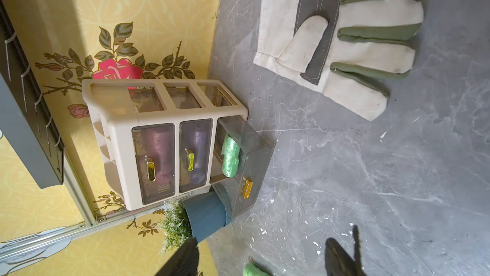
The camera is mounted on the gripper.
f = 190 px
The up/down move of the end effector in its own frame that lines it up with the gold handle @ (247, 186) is 0.165 m down.
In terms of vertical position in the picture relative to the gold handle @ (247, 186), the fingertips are further down.
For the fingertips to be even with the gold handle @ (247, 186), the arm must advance 0.245 m.
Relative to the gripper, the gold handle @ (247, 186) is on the left.
